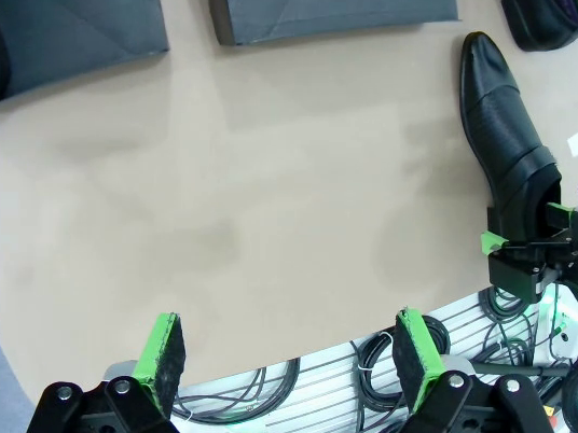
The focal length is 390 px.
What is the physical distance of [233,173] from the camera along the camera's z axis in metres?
0.348

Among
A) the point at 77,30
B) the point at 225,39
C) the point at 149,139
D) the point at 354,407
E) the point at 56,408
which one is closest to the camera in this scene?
the point at 56,408

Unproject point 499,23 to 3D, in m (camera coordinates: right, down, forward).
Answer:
(0.262, -0.237, 0.390)

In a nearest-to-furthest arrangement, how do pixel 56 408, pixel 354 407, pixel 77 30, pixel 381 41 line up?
1. pixel 56 408
2. pixel 77 30
3. pixel 381 41
4. pixel 354 407

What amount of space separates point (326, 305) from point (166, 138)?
0.747 feet

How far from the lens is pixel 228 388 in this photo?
53.6cm

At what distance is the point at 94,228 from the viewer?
32.6cm

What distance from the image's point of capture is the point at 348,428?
2.003 ft

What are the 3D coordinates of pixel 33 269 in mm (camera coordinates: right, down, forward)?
(-245, 52, 316)

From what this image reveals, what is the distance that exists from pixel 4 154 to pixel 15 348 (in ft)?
0.663

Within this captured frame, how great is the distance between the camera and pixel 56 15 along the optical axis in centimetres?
22.1

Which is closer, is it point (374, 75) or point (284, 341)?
point (374, 75)

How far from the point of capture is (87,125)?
1.009 feet

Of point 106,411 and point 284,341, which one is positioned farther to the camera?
point 284,341

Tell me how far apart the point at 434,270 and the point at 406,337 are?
0.324m

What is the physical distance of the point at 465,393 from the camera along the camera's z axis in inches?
3.49

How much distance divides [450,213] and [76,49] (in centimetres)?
39.9

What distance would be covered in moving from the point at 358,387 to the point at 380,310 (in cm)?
24.1

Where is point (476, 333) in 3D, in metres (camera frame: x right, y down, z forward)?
(0.350, 0.218, 0.649)

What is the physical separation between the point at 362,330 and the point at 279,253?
13.3cm

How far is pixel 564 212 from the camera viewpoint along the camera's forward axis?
313 mm

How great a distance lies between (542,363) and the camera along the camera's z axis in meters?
0.720

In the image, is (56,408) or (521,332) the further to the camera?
(521,332)
